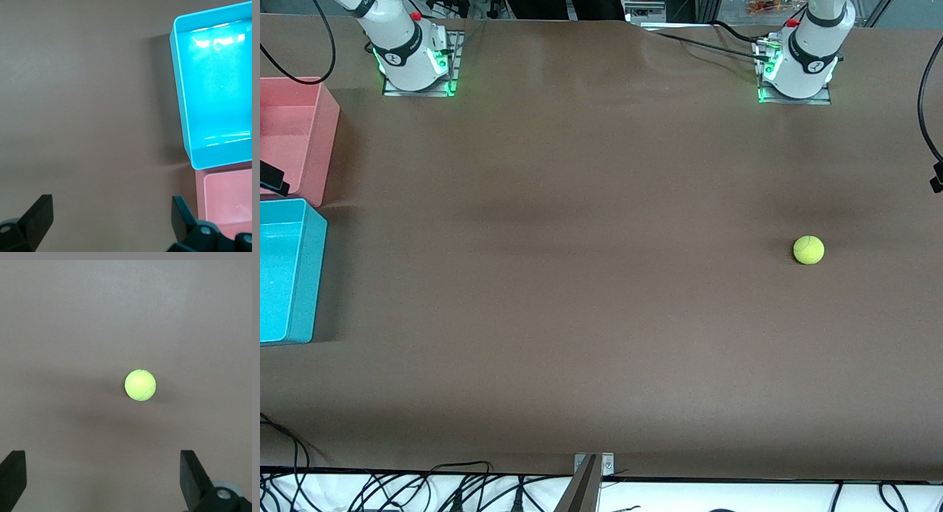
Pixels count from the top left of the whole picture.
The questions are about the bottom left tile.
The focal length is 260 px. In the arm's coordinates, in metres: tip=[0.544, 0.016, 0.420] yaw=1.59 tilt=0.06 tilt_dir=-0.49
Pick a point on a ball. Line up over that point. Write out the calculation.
Ball: at (140, 385)
Where the gripper would land: (121, 356)
Error right in the picture ~ 0.038 m
Error up in the picture ~ -0.053 m
Picture right, in the arm's axes = (cos(yaw), sin(yaw)) = (cos(1.59), sin(1.59)) = (-0.019, 1.000)
Picture up, in the arm's axes = (-sin(yaw), cos(yaw)) = (-1.000, -0.019)
Move = error right * picture right + error up * picture up = 0.038 * (-0.019, 1.000) + (-0.053) * (-1.000, -0.019) = (0.052, 0.039) m
Target = tip + move = (0.544, 0.016) + (0.052, 0.039) = (0.596, 0.055) m
Distance to move = sqrt(0.052**2 + 0.039**2) = 0.065 m
Lined up to begin with (within 0.02 m)? 0.065 >= 0.02, so no
